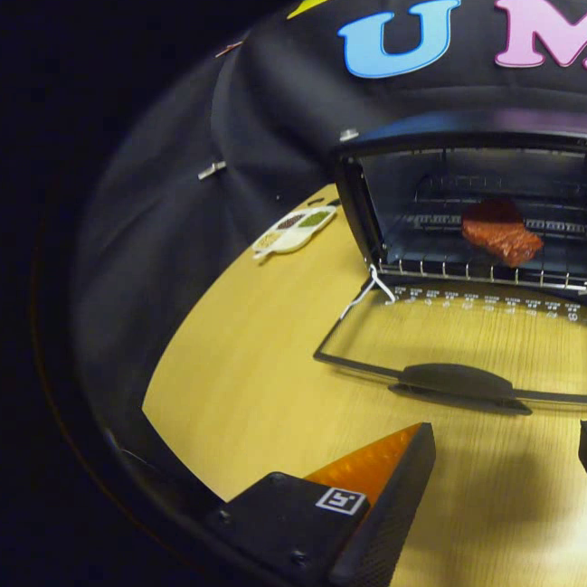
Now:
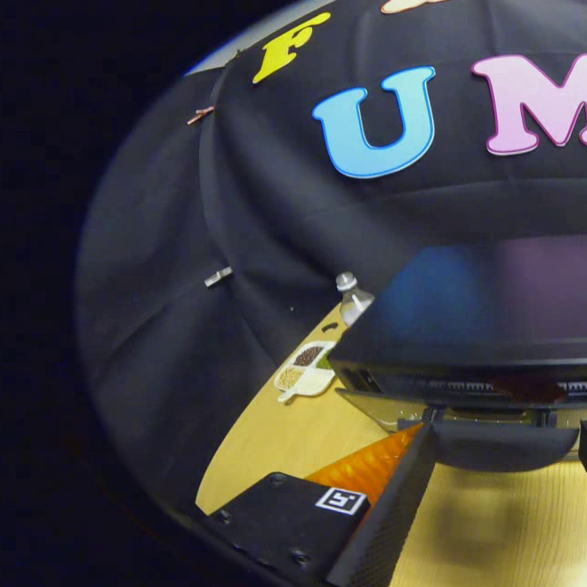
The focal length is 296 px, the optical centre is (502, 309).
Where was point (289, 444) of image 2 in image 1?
[256, 297]
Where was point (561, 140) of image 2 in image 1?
[565, 62]
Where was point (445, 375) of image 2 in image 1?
[438, 144]
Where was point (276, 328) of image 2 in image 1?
[259, 215]
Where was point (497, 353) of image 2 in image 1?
[486, 128]
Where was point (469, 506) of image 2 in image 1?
[428, 331]
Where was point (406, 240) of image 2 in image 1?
hidden
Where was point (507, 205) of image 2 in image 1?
[505, 107]
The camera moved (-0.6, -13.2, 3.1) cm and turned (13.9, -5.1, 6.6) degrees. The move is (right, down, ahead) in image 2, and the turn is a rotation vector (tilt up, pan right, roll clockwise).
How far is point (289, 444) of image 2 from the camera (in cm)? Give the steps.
Match in image 1: (256, 297)
Lens distortion: too large to triangulate
Depth ≈ 32.3 cm
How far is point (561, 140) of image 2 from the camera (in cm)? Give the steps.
Match in image 1: (565, 62)
Lens distortion: too large to triangulate
Depth ≈ 52.3 cm
